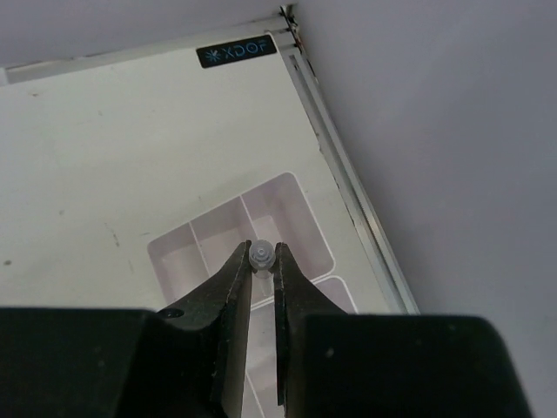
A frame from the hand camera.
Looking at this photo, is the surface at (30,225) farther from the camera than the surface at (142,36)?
No.

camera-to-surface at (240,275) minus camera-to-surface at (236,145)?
Around -13.2 in.

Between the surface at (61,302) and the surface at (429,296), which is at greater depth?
The surface at (429,296).

